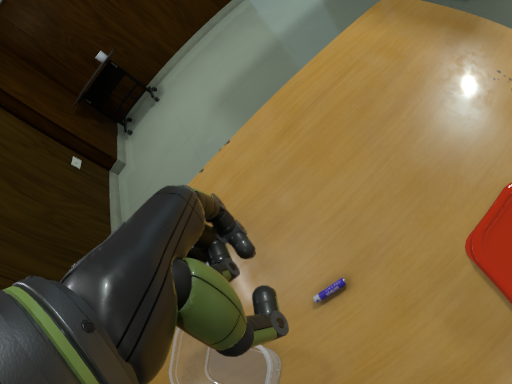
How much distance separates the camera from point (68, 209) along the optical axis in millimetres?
1380

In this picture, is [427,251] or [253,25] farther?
[253,25]

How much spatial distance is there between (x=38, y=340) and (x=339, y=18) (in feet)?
5.69

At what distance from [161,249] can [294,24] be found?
1877 mm

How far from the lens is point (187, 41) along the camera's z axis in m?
2.49

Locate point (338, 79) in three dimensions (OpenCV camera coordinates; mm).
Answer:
(149, -203, 427)

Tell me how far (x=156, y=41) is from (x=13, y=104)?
159.6 cm

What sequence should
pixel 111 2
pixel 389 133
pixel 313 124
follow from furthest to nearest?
pixel 111 2 → pixel 313 124 → pixel 389 133

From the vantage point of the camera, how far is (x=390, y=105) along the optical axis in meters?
0.34

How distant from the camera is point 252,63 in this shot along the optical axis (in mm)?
1588

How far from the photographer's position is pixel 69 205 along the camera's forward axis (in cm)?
141.1

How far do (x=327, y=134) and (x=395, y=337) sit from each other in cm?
30.1

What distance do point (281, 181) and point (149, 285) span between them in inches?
13.59

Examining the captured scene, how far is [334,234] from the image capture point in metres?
0.32

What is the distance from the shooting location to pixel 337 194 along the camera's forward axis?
0.34 metres

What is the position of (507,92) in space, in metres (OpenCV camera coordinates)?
(0.355, -0.141, 0.228)

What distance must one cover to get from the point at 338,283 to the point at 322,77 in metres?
0.37

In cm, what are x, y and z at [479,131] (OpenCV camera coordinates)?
(28.9, -7.8, 24.6)

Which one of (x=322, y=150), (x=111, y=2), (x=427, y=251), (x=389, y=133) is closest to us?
(x=427, y=251)

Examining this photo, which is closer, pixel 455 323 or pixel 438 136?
pixel 455 323

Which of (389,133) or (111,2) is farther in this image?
(111,2)

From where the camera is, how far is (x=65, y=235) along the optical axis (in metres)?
1.22

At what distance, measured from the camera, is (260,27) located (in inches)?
70.83
